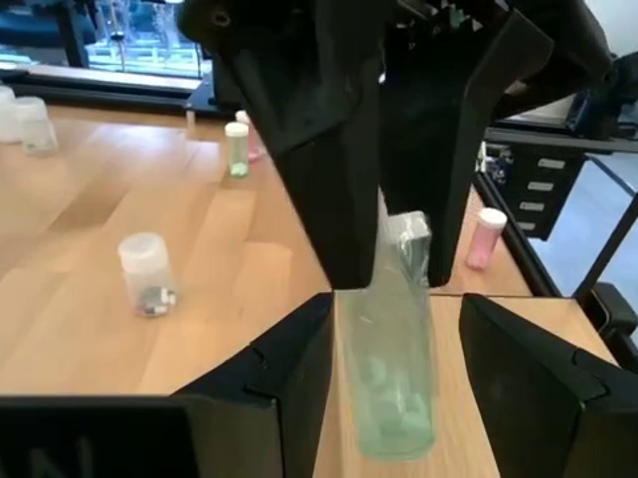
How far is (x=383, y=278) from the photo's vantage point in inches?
4.13

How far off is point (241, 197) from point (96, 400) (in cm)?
48.5

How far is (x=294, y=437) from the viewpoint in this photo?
70mm

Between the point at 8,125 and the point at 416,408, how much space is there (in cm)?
63.8

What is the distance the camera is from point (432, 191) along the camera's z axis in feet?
0.40

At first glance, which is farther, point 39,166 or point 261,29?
point 39,166

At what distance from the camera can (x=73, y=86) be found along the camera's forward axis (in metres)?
0.71

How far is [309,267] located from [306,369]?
34.5 cm

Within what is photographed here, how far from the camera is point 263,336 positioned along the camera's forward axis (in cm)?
8.2

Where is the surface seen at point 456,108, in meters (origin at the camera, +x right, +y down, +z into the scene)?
(0.039, -0.037, 0.119)

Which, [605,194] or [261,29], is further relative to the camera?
[605,194]

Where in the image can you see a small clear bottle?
(386, 379)

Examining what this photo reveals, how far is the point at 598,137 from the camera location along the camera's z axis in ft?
2.28

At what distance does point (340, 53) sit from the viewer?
90 mm

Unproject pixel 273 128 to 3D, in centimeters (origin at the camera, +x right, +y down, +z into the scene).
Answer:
(-1.1, -2.8, 10.9)

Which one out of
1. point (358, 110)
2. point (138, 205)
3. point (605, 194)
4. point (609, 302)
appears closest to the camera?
point (358, 110)

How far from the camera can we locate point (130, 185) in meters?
0.52

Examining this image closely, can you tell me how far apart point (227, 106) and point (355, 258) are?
0.63 metres
